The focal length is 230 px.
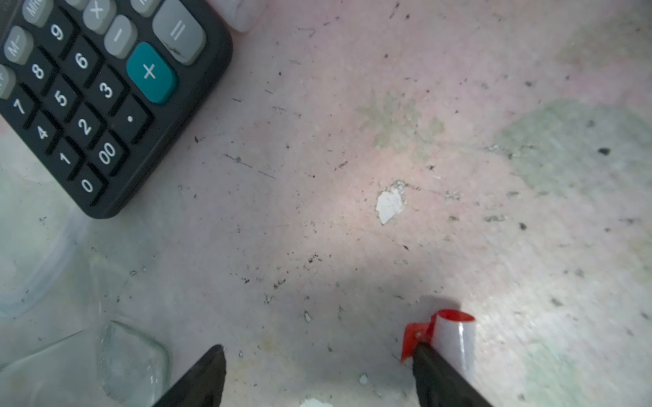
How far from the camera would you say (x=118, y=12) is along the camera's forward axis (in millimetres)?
102

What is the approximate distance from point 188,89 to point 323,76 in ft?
0.20

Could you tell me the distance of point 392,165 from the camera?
0.307 ft

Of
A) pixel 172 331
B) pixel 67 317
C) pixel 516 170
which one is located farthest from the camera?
pixel 67 317

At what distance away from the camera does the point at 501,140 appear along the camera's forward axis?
0.08 m

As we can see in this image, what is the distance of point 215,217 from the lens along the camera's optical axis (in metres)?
0.12

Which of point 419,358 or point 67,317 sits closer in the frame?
point 419,358

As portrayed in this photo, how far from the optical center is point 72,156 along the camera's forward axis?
0.372ft

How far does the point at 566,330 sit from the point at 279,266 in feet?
0.37

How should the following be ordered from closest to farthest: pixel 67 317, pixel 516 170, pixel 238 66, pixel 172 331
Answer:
pixel 516 170
pixel 238 66
pixel 172 331
pixel 67 317

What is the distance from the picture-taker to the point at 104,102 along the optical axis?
0.11 m

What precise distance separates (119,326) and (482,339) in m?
0.19

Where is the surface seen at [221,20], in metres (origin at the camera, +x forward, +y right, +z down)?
(0.106, -0.045, -0.087)

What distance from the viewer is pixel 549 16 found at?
78 millimetres

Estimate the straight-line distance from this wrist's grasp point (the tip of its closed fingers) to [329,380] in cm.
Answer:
2.4

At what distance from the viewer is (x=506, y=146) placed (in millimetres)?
83

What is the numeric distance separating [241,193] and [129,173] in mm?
57

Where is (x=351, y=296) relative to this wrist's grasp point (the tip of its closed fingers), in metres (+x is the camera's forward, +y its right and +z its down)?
(0.006, 0.014, -0.018)

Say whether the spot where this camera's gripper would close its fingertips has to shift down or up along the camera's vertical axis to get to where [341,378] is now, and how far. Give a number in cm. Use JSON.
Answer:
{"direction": "down", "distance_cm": 1.8}

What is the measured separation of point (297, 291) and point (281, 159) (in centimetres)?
5.8

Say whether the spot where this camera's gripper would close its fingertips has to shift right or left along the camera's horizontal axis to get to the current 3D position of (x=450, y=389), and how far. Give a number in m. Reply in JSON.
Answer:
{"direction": "right", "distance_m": 0.039}

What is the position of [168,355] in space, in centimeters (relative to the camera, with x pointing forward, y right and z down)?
(13.0, -8.5, 7.3)

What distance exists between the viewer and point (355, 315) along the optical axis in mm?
101

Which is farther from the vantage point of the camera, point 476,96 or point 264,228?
point 264,228

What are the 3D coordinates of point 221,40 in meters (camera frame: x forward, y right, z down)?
(0.098, -0.042, -0.071)

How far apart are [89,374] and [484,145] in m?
0.25

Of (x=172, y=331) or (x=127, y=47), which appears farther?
(x=172, y=331)
